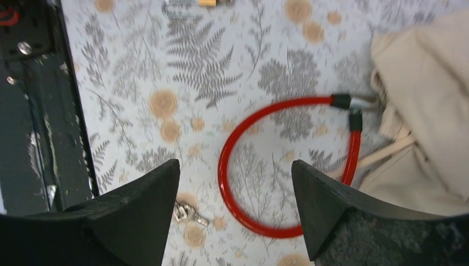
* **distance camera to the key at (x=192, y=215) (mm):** 325
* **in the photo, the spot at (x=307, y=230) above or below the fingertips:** below
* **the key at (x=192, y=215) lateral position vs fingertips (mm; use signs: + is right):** -59
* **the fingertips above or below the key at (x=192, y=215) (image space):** above
